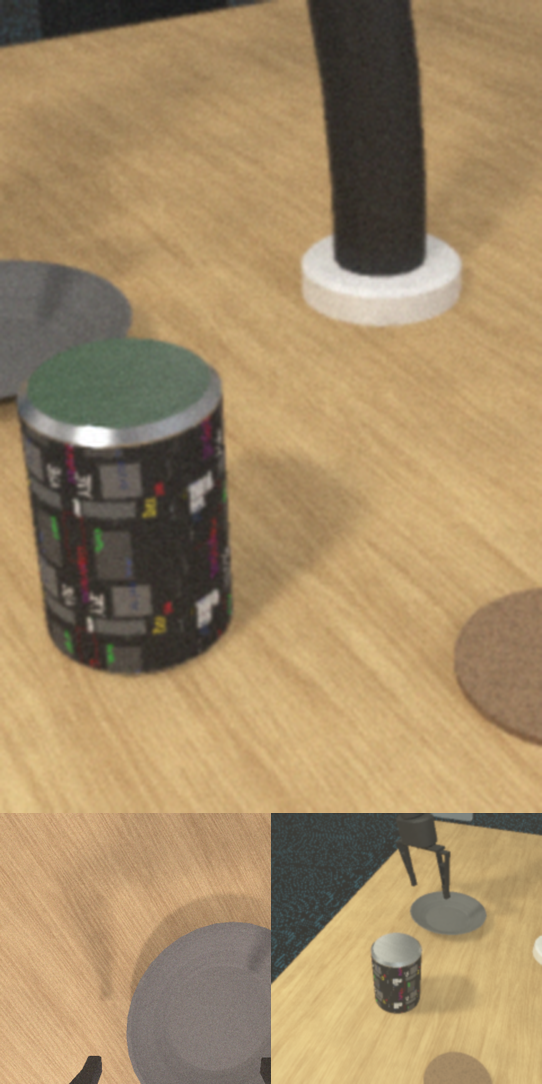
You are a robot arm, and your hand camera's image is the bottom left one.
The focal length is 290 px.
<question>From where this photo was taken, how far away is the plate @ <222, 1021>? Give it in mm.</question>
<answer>229mm</answer>
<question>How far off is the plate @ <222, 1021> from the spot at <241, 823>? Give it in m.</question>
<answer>0.159m</answer>
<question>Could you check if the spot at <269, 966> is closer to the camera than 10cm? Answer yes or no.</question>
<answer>No</answer>
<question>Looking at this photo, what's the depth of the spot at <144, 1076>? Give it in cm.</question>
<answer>20.7cm</answer>
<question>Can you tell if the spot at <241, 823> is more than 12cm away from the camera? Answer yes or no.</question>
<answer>Yes</answer>
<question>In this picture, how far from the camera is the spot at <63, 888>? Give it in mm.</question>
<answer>215mm</answer>
